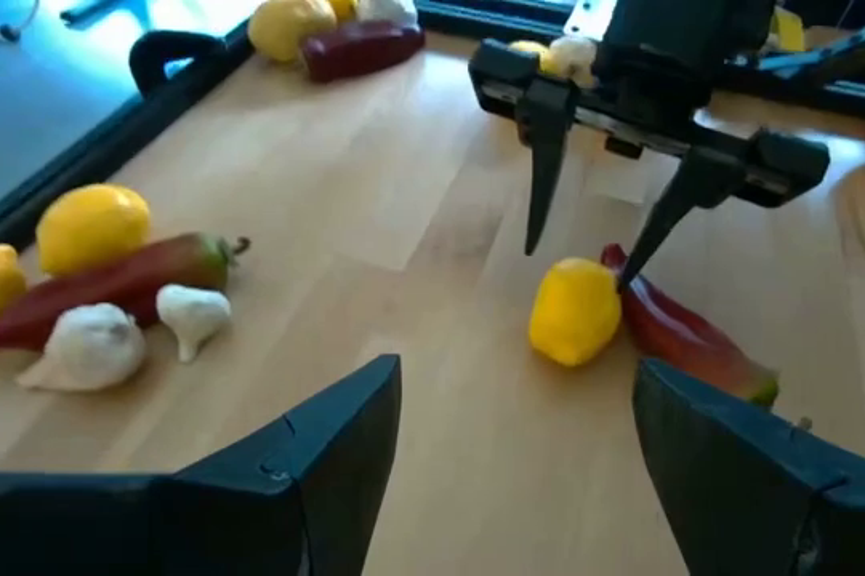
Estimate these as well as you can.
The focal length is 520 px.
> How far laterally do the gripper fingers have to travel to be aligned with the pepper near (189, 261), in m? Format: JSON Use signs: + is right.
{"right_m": -0.16}
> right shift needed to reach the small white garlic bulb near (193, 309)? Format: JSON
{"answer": false}
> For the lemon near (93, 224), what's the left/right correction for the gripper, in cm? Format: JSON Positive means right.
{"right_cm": -22}
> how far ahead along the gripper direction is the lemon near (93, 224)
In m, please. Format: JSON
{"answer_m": 0.20}
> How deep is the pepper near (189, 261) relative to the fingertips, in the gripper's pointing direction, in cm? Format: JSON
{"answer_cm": 19}
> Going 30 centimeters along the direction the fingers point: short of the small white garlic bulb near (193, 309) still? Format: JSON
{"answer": false}
